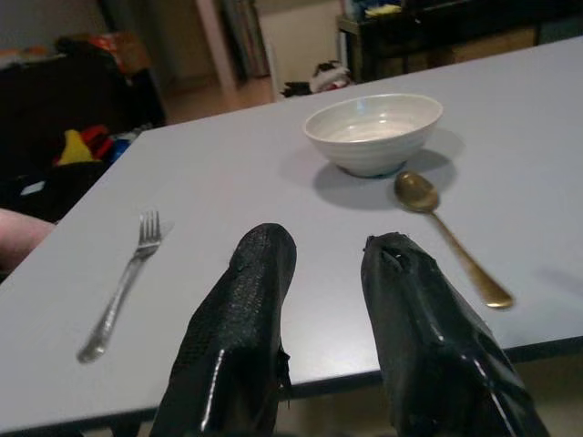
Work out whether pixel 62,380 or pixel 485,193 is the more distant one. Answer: pixel 485,193
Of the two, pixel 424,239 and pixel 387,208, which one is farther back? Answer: pixel 387,208
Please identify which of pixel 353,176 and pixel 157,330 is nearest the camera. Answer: pixel 157,330
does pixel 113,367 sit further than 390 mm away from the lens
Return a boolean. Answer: false
